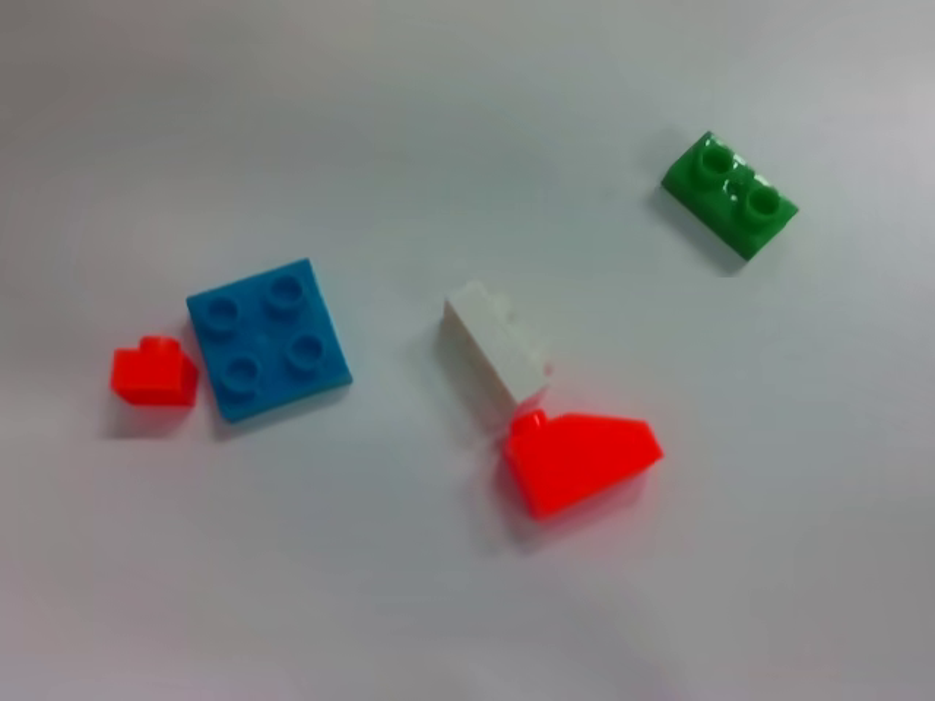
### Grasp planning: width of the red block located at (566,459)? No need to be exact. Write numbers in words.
Two centimetres

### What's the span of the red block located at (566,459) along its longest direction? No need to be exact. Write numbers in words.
Three centimetres

